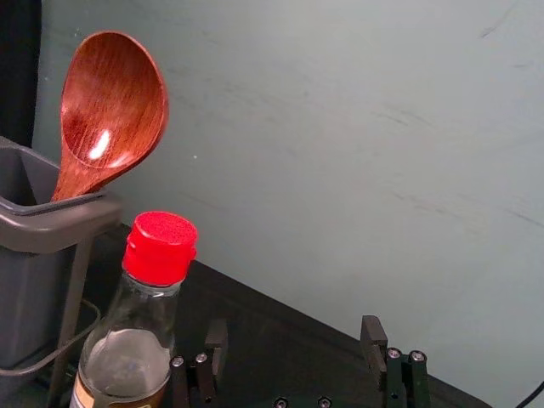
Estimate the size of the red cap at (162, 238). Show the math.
Physical size: about 3.4 cm
Endpoints: (153, 285), (168, 213)
Size in the image = sqrt((168 - 153)^2 + (285 - 213)^2) = 74 px
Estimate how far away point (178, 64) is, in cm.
67.7
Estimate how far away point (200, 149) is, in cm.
71.1
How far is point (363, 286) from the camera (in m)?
0.695
